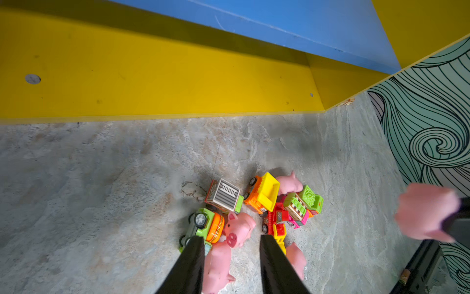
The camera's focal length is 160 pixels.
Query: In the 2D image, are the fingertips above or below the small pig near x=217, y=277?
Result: above
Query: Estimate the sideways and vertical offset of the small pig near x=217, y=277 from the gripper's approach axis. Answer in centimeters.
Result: 1.4 cm left, 9.9 cm down
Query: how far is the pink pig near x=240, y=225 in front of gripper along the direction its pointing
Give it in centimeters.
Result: 6.9 cm
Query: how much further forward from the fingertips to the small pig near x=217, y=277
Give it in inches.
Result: 1.4 in
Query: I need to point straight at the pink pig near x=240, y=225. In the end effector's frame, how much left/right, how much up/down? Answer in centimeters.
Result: 1.0 cm right, 6.8 cm down
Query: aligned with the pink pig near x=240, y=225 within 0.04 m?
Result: no
